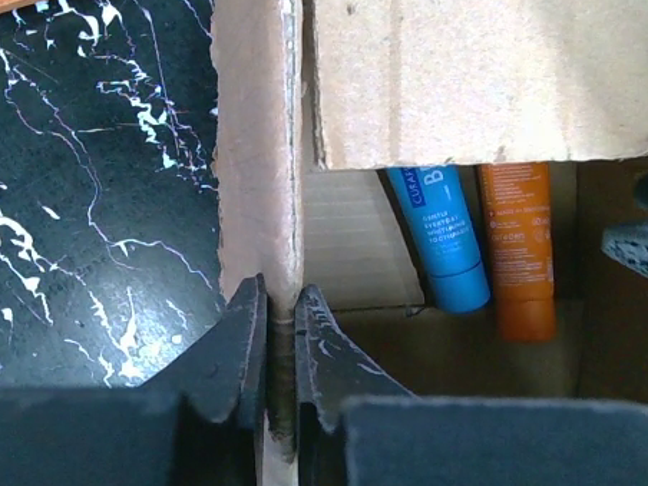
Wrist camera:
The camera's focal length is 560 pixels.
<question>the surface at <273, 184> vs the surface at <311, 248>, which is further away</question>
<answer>The surface at <311, 248></answer>
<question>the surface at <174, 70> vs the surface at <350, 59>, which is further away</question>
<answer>The surface at <174, 70></answer>
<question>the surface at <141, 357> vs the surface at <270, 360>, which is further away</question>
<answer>The surface at <141, 357></answer>
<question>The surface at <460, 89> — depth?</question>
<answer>12.7 cm</answer>
